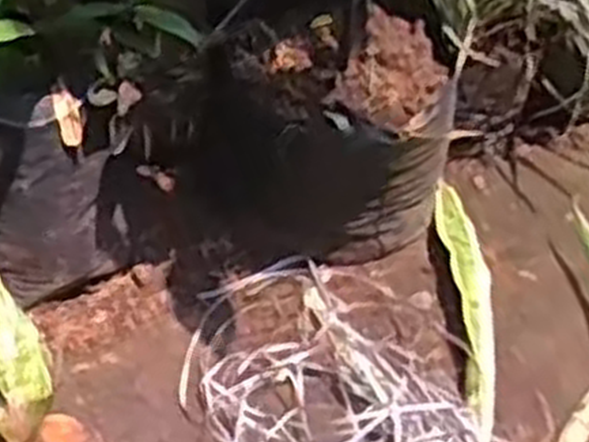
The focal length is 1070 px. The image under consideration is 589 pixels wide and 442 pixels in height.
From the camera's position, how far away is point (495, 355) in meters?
1.006

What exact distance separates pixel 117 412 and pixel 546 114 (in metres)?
0.553

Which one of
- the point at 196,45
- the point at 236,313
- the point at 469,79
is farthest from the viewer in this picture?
the point at 469,79

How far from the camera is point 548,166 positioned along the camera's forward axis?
1176mm

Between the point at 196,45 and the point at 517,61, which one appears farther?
the point at 517,61

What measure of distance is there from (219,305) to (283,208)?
11.1 centimetres

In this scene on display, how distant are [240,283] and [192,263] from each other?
71 millimetres

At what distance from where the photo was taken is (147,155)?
3.787 feet

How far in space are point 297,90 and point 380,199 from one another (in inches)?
5.44

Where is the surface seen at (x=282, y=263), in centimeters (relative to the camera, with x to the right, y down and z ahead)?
(-1.3, 4.1, 104.2)

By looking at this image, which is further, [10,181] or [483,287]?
[483,287]

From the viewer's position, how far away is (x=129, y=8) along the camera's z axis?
0.943 m

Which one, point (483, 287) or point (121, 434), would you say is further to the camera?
point (483, 287)

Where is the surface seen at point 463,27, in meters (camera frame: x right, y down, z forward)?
(0.173, -0.202, 1.157)

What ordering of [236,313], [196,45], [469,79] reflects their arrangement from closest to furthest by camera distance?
[196,45] → [236,313] → [469,79]

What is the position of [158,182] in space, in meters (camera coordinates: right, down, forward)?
(-0.148, -0.041, 1.157)

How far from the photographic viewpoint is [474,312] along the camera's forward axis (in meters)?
1.024

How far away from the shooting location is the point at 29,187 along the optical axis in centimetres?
95.1

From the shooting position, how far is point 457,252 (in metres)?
1.066

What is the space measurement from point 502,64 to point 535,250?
202mm

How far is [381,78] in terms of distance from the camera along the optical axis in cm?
98.6

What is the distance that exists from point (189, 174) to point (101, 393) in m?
0.310

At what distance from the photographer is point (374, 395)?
3.006 ft
